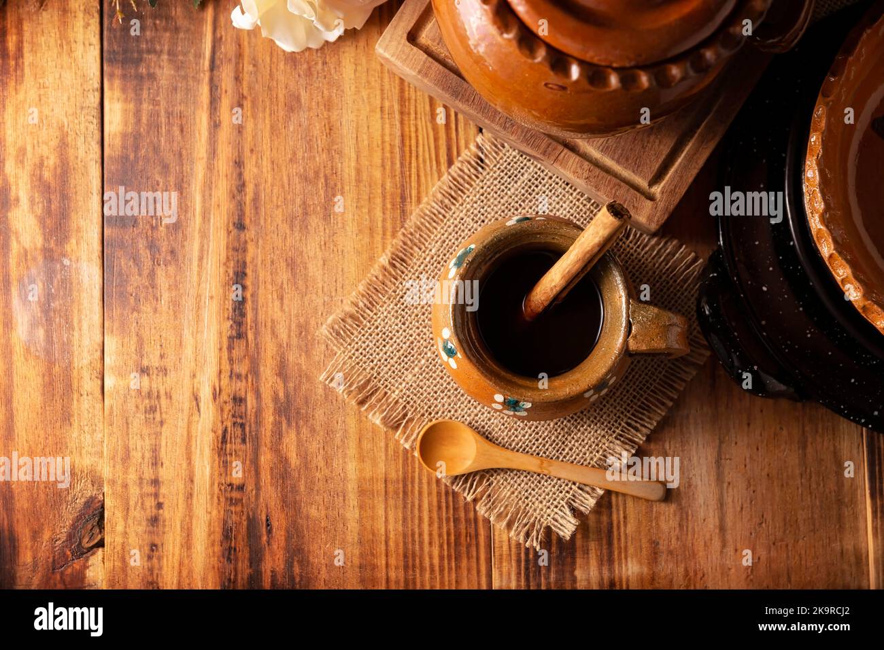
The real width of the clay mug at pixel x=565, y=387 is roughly 0.094 meters.
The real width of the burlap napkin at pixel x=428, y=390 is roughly 0.174 meters.
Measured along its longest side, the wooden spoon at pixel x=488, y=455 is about 0.131 meters.
